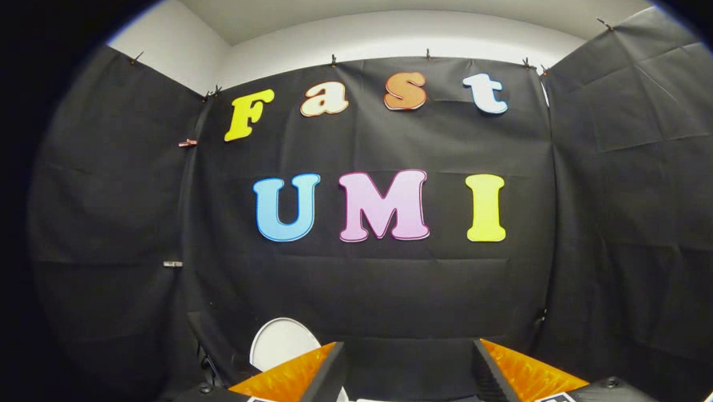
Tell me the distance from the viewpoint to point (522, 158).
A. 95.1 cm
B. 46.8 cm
A
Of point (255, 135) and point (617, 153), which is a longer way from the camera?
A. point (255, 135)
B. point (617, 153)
A
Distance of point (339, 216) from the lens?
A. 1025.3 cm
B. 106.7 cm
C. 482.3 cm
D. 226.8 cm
B
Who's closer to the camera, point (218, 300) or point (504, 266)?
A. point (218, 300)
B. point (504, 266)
B
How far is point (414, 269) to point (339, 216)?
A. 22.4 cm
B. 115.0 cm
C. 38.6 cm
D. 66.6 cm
C
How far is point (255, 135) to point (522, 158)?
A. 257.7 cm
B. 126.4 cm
B
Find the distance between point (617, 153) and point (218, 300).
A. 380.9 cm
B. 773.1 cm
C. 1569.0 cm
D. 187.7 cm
D
